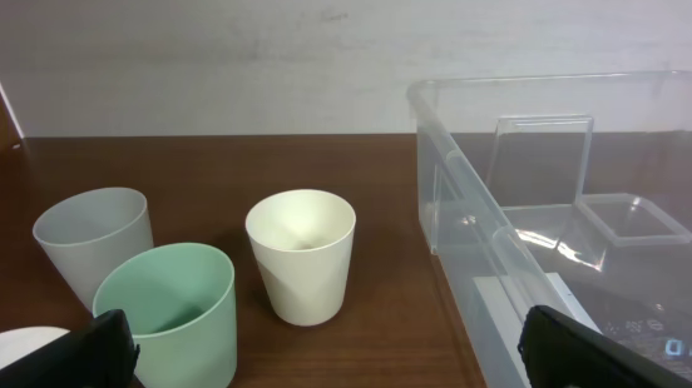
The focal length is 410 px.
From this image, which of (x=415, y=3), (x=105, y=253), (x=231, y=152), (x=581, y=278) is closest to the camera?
(x=105, y=253)

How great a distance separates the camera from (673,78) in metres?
0.386

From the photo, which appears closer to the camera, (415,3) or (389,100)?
(415,3)

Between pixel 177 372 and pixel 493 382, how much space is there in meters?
0.187

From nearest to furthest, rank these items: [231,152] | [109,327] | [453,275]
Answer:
[109,327]
[453,275]
[231,152]

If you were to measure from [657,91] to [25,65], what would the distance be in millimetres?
819

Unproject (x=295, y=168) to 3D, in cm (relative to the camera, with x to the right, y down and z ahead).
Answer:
(-6.8, -3.4, 54.2)

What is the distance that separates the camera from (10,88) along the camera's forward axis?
0.615m

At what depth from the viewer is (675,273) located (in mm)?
354

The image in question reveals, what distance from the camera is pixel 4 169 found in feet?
1.830

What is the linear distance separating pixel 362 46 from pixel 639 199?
38.1 cm

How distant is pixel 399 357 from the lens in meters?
0.290

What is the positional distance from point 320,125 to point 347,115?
4.6 centimetres

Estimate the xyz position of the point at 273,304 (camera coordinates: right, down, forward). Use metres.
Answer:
(-0.055, 0.085, 0.311)

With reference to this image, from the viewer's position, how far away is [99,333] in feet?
0.265

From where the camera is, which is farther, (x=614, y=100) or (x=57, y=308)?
(x=614, y=100)

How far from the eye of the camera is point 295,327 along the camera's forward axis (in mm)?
314

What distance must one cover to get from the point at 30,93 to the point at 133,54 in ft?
0.638

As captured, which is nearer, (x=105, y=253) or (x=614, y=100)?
(x=105, y=253)

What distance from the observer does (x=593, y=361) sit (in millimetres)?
73

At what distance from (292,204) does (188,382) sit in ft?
0.472

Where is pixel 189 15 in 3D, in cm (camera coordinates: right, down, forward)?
(-21.8, -24.9, 55.2)

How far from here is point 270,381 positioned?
0.276 metres
